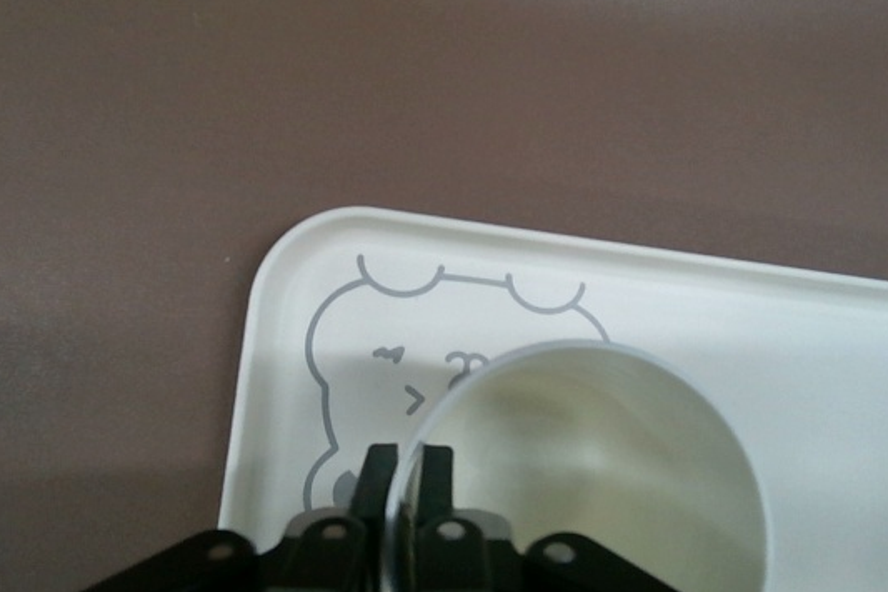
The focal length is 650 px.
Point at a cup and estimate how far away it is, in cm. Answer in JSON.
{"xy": [580, 437], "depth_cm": 19.7}
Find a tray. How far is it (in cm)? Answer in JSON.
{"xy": [842, 379], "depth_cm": 23.9}
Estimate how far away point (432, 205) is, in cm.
21.9
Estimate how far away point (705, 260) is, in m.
0.23
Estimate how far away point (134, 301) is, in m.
0.20
